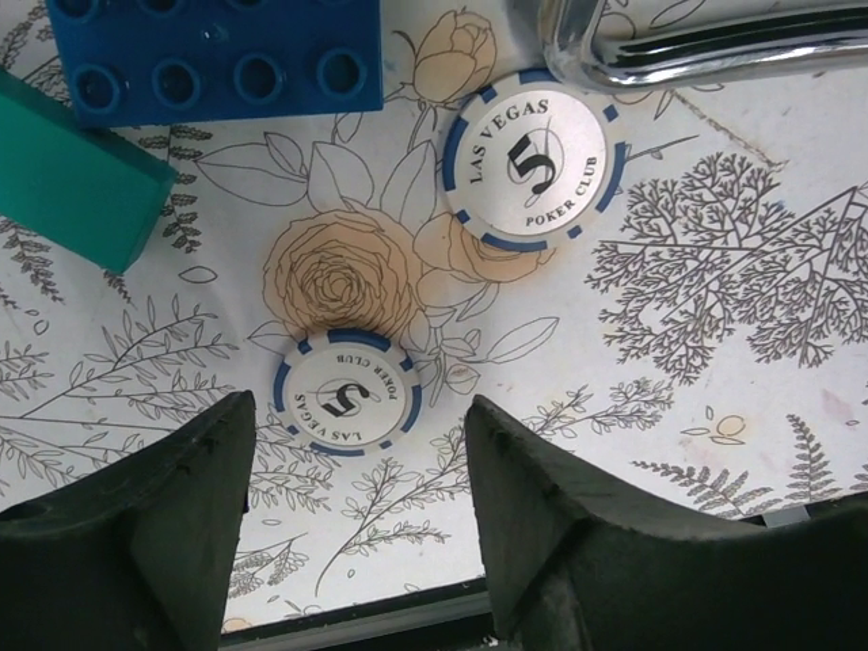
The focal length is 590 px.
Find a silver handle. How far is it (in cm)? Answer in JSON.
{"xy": [855, 34], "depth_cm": 11.0}
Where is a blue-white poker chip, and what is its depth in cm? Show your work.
Position in the image: (347, 387)
Edges: (273, 391), (421, 391)
Apparent span = 421 - 273 = 148 px
Actual span ≈ 4.0 cm
Distance from the camera = focal length * actual span / apparent span = 590 * 4.0 / 148 = 15.9 cm
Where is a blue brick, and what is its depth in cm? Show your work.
Position in the image: (172, 61)
Edges: (63, 63), (381, 63)
Apparent span = 381 - 63 = 318 px
Actual span ≈ 6.2 cm
Distance from the camera = focal length * actual span / apparent span = 590 * 6.2 / 318 = 11.5 cm
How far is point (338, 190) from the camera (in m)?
0.135
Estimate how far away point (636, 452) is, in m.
0.168
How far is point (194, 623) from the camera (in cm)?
9.7
